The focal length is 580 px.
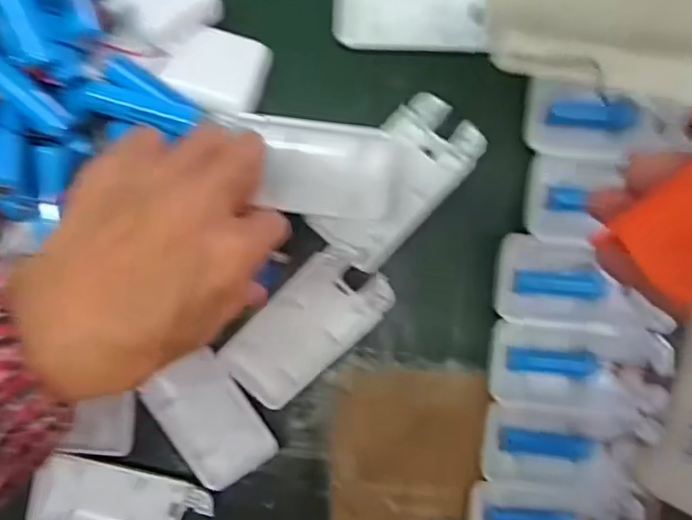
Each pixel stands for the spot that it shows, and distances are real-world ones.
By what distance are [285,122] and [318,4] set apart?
7.2cm

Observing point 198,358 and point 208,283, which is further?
point 198,358

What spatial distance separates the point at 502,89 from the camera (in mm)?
328

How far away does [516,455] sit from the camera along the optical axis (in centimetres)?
32.0

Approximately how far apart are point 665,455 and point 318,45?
25.4 cm

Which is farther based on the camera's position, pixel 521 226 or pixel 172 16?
pixel 521 226

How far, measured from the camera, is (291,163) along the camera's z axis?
30.0cm

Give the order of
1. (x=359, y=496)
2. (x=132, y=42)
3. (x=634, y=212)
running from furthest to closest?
(x=359, y=496) → (x=132, y=42) → (x=634, y=212)

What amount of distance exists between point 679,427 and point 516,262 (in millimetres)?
145

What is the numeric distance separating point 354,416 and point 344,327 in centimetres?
5.8

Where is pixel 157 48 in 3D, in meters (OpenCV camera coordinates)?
(-0.093, -0.103, 0.294)

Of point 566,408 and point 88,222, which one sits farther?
point 566,408

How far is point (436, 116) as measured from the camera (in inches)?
12.55

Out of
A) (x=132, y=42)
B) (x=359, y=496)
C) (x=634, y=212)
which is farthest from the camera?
(x=359, y=496)

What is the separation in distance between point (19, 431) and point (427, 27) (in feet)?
0.89

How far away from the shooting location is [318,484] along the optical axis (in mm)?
324

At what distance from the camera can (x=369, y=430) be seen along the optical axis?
0.33 m

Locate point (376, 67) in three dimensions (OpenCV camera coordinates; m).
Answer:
(0.016, -0.104, 0.333)

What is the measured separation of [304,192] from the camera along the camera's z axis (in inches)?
11.86

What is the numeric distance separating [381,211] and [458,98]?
81 mm

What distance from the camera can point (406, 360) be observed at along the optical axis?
328 mm

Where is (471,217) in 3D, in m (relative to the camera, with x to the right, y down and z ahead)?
(0.070, -0.022, 0.331)

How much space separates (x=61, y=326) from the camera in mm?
192
